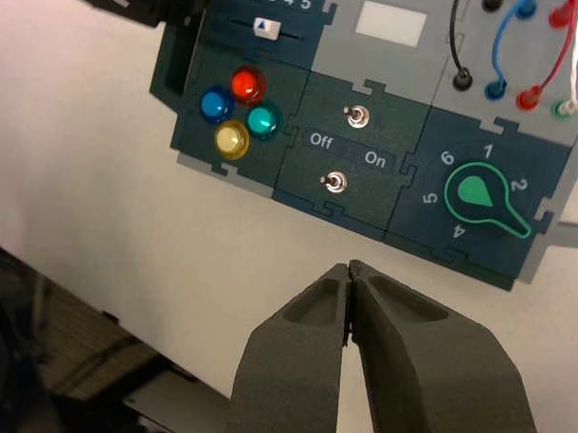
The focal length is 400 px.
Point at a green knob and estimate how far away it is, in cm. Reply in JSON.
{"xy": [485, 196], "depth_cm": 27.4}
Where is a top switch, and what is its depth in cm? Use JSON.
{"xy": [357, 118], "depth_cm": 31.7}
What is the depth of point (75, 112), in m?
0.49
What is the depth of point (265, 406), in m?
0.07
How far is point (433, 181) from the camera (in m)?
0.30
